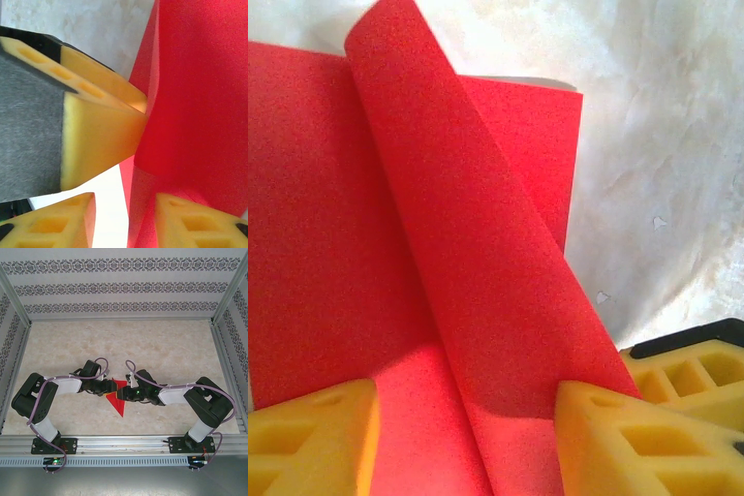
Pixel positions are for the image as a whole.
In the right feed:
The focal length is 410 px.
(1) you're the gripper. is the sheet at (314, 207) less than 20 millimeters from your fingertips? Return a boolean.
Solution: false
